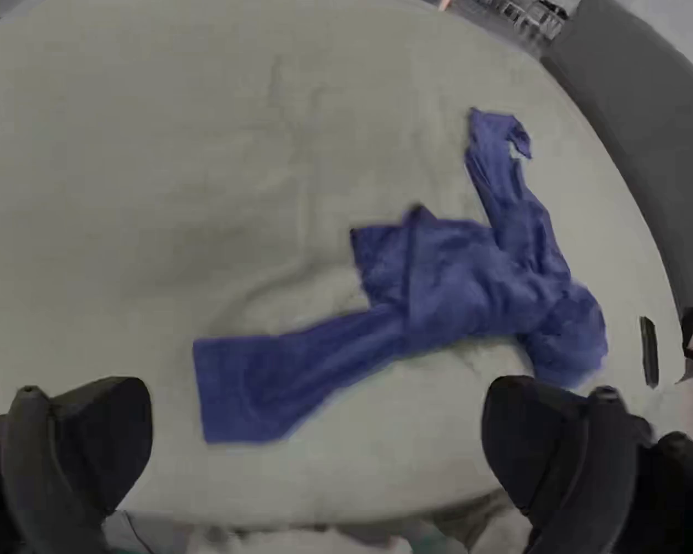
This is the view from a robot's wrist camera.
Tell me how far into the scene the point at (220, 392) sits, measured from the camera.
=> 21.8 centimeters
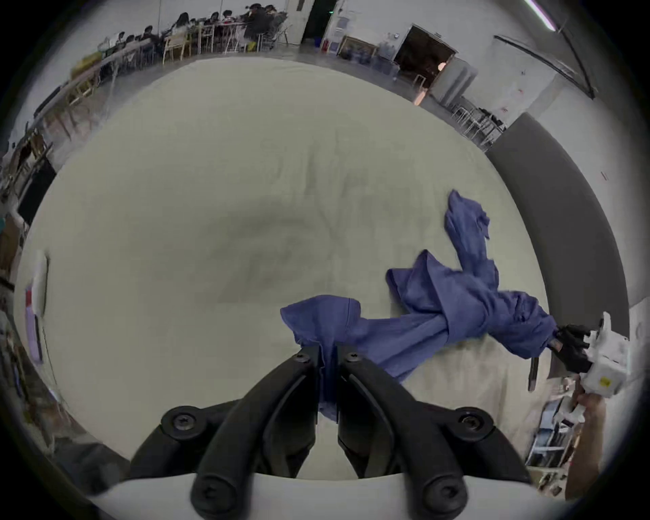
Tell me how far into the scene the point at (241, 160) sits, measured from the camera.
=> 27.4 centimeters
